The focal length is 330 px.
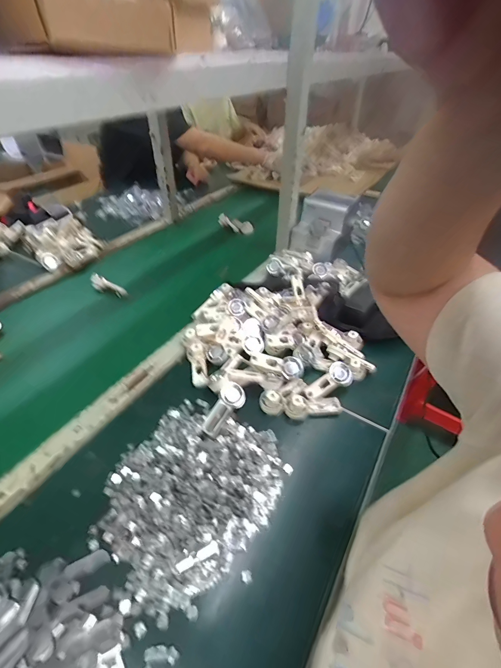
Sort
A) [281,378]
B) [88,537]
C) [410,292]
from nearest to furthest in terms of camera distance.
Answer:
[410,292], [88,537], [281,378]

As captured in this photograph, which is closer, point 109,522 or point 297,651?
point 297,651

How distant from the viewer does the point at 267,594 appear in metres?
0.377

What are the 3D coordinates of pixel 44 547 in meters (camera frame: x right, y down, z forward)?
(-0.254, 0.263, 0.401)

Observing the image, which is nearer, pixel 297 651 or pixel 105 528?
pixel 297 651

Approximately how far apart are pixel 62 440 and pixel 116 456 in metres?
0.094

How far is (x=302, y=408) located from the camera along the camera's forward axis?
54.7 cm

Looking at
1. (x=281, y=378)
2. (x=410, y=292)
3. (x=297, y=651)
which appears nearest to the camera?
(x=410, y=292)

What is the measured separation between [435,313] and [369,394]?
381 millimetres

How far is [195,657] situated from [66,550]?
0.193 metres

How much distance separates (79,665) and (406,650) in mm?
315

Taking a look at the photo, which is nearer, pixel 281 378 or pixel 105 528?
pixel 105 528

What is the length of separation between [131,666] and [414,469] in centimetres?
49.4

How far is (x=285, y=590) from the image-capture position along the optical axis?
15.08 inches

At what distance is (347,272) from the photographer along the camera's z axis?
84.0cm

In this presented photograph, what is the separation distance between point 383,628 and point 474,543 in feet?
0.311

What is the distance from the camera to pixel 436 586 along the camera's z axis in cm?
22.4

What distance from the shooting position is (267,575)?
0.391 meters

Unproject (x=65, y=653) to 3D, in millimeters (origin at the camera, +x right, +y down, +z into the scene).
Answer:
(-187, 323, 329)

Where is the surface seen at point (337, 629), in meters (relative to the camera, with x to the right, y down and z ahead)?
(0.068, 0.233, 0.256)

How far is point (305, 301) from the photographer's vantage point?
28.64 inches

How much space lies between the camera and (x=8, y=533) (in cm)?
41.2

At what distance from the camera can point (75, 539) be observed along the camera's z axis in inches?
16.08
